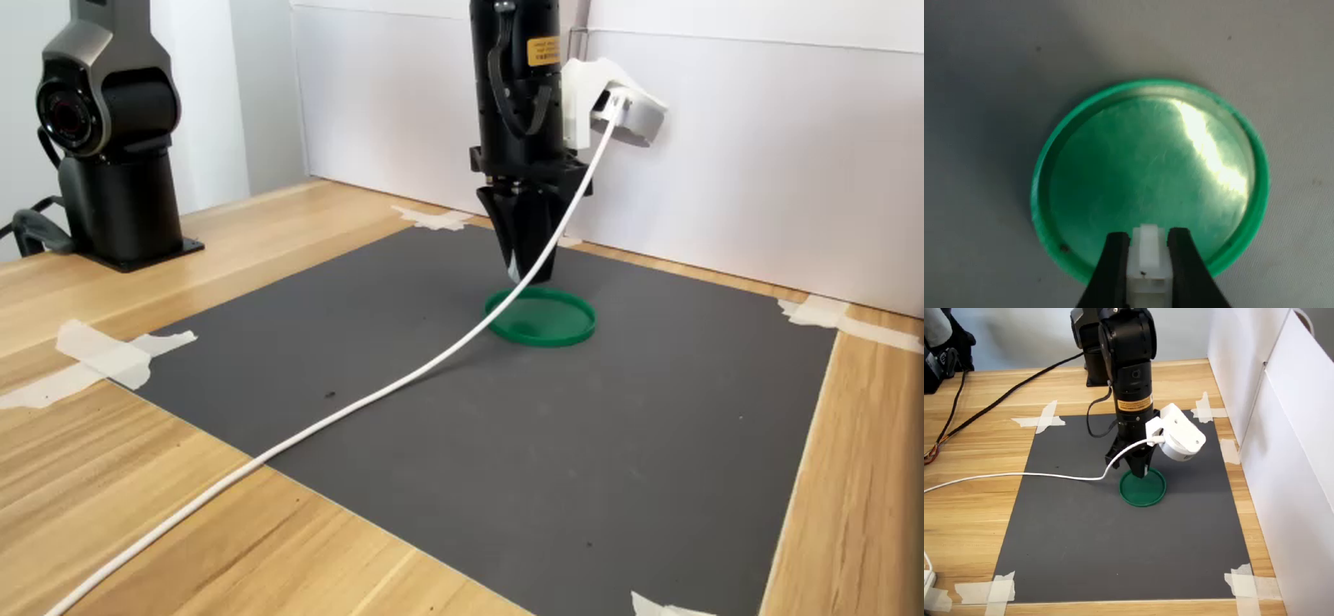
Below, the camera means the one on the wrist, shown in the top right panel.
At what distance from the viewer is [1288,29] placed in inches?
5.39

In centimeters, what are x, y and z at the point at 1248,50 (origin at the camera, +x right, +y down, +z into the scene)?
(4.2, -3.6, 13.8)

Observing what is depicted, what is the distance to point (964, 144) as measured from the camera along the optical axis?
5.38 inches

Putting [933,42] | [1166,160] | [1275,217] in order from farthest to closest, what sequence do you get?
1. [1275,217]
2. [1166,160]
3. [933,42]

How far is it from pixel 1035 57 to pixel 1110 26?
0.027 m

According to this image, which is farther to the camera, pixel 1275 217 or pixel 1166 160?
pixel 1275 217

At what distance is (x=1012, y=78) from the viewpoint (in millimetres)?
131

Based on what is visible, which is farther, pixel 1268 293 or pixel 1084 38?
pixel 1268 293

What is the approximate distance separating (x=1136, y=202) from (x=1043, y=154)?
1.58 inches

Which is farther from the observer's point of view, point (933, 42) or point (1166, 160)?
point (1166, 160)

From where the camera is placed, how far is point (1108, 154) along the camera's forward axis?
0.464 feet

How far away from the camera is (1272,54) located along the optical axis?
13.9cm

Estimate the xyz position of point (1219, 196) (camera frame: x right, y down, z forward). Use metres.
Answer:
(0.035, 0.017, 0.152)

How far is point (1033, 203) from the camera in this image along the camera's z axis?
14.2 cm

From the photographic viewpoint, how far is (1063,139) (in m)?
0.137

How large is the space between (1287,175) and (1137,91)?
0.073 m

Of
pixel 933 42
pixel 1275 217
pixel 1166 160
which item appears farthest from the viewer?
pixel 1275 217

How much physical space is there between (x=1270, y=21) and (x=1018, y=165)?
0.102 metres

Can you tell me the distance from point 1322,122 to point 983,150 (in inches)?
5.00

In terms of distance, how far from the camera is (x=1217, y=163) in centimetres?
14.7

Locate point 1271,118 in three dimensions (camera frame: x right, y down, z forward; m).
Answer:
(0.054, -0.013, 0.148)

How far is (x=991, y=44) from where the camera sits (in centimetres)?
12.6
